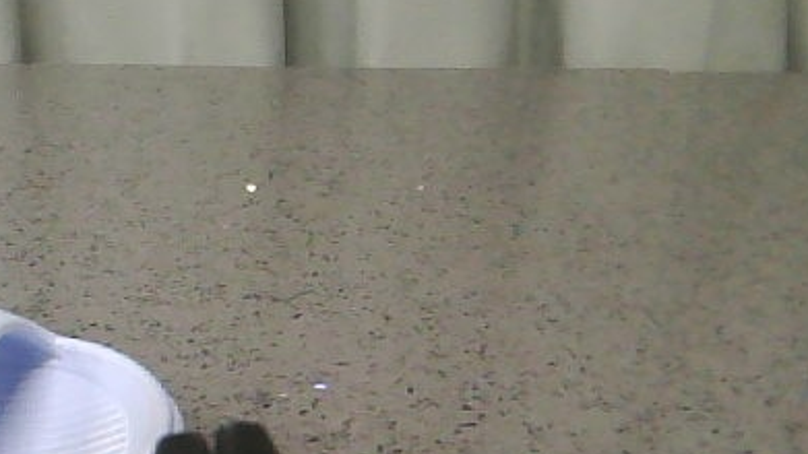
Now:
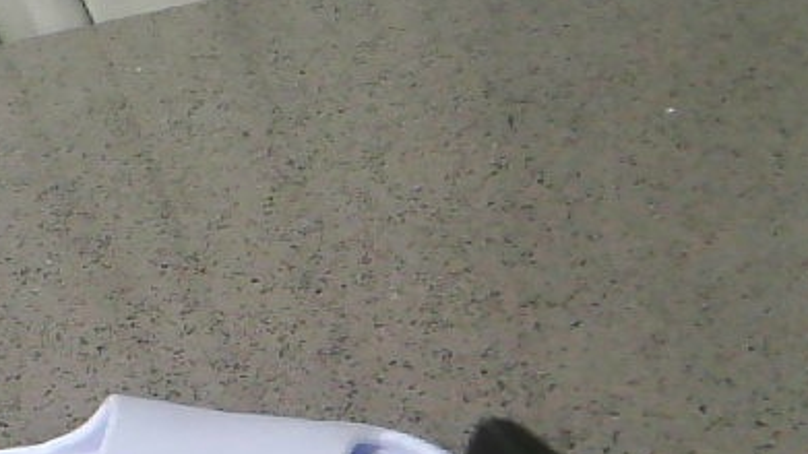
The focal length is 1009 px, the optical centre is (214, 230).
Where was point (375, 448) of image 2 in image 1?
[46, 357]
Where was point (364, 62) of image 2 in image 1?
[141, 121]
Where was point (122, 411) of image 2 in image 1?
out of view
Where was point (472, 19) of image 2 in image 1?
[253, 110]
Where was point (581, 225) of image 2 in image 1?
[320, 249]
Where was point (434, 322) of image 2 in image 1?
[150, 300]
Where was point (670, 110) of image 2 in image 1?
[421, 187]
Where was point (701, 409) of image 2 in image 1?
[409, 390]
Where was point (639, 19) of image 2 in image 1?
[405, 131]
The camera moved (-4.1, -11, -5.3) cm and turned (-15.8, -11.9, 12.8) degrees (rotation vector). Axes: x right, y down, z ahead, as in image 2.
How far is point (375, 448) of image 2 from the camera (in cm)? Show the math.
Match in image 1: (46, 357)
Lens distortion: small
Corrected for the turn = (46, 357) rotated by (15.8, 11.9, -12.8) degrees = (257, 89)
Shift in y = 89 - 448 = -359 px
Pixels from centre = 89 - 230 = -141 px
Depth = (focal length * move down - pixels from centre * move ahead) / shift = (1009 * (-11) - (-141) * (-5.3)) / (-359) = (-11099 - 747.3) / (-359) = -11846.3 / (-359) = 33.0 cm
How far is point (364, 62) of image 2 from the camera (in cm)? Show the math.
Match in image 1: (141, 121)
Lens distortion: small
Corrected for the turn = (141, 121) rotated by (15.8, 11.9, -12.8) degrees = (296, -180)
Shift in y = -180 - 62 = -242 px
Pixels from centre = -180 - 230 = -410 px
Depth = (focal length * move down - pixels from centre * move ahead) / shift = (1009 * (-11) - (-410) * (-5.3)) / (-242) = (-11099 - 2173) / (-242) = -13272 / (-242) = 54.8 cm
